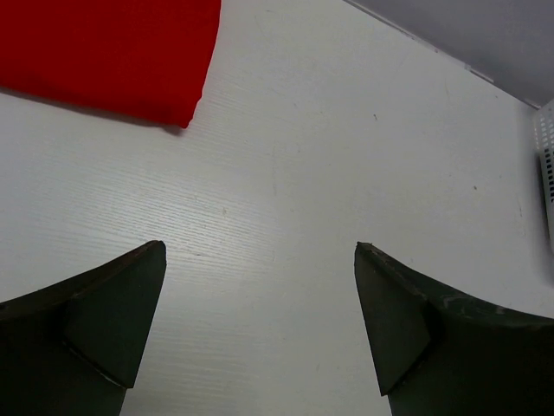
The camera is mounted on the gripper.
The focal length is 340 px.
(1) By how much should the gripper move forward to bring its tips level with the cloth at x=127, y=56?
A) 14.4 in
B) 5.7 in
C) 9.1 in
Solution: C
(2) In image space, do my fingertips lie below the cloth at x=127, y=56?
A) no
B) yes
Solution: B
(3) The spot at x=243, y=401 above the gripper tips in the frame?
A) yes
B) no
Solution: B
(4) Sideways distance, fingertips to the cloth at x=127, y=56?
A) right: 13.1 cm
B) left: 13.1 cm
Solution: B
